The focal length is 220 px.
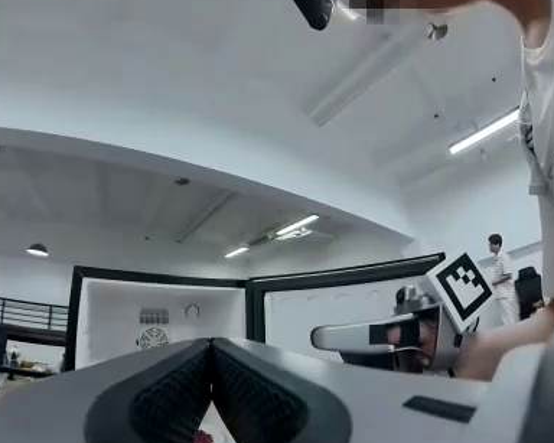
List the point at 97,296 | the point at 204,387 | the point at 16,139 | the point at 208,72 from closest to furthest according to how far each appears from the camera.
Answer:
the point at 204,387 < the point at 97,296 < the point at 16,139 < the point at 208,72

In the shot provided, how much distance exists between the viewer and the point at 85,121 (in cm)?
101.4

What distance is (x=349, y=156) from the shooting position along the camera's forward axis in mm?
3319

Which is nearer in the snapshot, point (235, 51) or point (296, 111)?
point (235, 51)

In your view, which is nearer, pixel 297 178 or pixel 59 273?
pixel 297 178

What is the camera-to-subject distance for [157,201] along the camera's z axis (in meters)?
3.221

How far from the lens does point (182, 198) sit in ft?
10.802

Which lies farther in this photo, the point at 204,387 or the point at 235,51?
the point at 235,51

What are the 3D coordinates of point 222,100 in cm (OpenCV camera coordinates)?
(-47.0, -119.8, 195.4)

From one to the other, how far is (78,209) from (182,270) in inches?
111.37

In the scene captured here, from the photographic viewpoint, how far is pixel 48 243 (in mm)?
2915

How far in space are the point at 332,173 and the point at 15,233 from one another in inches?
229.41

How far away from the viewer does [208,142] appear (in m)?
1.649

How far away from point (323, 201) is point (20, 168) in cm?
405.2

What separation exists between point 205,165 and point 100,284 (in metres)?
1.342

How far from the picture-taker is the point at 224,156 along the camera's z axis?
169.5 centimetres

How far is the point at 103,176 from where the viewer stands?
240.2 cm

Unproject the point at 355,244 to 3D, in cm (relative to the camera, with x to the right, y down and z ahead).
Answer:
(173.9, 49.1, 491.8)

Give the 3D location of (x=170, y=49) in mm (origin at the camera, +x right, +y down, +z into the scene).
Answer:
(-946, -1793, 1728)

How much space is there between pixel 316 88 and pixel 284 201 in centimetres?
156.1

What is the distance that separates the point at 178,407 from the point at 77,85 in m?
2.017

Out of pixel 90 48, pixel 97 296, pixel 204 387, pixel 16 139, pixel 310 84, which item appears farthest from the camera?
pixel 310 84

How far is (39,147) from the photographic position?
33.63 inches
